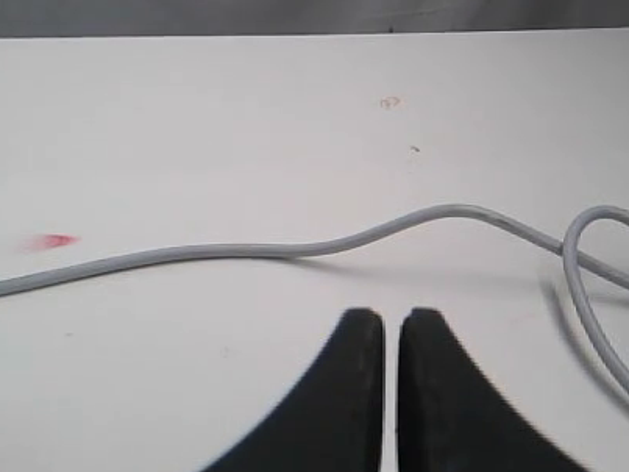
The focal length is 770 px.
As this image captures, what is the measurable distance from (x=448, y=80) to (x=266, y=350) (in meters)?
0.298

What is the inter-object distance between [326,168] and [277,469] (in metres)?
0.419

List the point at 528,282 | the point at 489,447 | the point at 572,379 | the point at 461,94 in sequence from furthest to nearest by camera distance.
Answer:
the point at 461,94 > the point at 528,282 > the point at 572,379 > the point at 489,447

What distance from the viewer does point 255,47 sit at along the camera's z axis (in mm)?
637

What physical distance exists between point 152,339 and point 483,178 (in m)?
0.220

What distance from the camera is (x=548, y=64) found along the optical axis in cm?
59.2

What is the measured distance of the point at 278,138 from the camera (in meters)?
0.519

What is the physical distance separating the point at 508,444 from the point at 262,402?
27.3cm

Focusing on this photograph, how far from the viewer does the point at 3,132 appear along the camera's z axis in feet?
1.769

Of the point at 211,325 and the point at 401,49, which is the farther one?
the point at 401,49

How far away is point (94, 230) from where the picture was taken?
0.447 metres

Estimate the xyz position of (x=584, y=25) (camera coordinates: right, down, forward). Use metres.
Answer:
(0.350, -0.272, 0.962)

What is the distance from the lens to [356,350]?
0.332 feet

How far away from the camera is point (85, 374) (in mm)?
362

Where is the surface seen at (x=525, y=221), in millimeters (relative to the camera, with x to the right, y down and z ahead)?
(121, -8, 436)

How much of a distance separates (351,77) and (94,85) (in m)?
0.193

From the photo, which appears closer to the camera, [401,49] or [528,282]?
[528,282]

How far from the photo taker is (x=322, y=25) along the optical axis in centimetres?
94.8

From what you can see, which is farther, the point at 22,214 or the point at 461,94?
the point at 461,94

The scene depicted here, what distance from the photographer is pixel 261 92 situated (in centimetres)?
57.1

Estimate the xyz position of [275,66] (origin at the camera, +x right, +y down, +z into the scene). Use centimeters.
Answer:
(-3.1, -13.4, 60.6)

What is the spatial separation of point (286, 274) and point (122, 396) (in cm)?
10.2

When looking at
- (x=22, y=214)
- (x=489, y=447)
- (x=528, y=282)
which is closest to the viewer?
(x=489, y=447)
